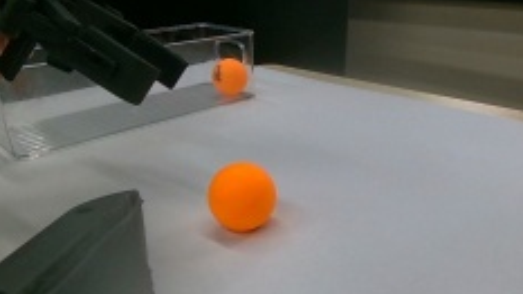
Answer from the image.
The real-world width of the orange ball at pixel 243,194 is close to 3.8 centimeters.
The camera's distance to the orange ball at pixel 243,194 comes out to 27.0 centimeters.
